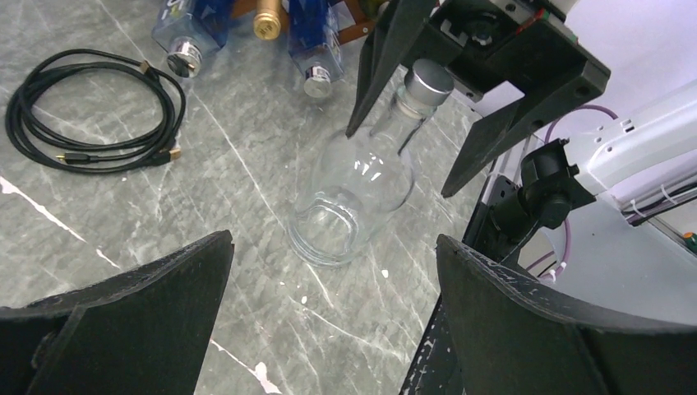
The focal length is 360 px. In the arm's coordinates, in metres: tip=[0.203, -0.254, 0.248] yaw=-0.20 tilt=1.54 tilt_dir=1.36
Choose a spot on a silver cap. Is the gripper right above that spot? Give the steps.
Silver cap: pixel (429, 84)
Spot straight below the gripper: (251, 362)
Offset right in the picture ≈ 0.058 m
Offset up in the picture ≈ 0.122 m
Picture right, in the arm's axes = (cos(yaw), sin(yaw)) = (cos(-0.20), sin(-0.20)) = (0.980, -0.199)
Picture up, in the arm's axes = (-sin(yaw), cos(yaw)) = (0.199, 0.980)
Move = offset right × picture right + offset up × picture up = 0.058 × (0.980, -0.199) + 0.122 × (0.199, 0.980) = (0.081, 0.108) m
Goal = tip + move = (0.203, -0.254) + (0.081, 0.108) = (0.284, -0.146) m
Length of the move = √(0.081² + 0.108²) = 0.135 m
Lined up (within 0.02 m)? 0.135 ≥ 0.02, so no
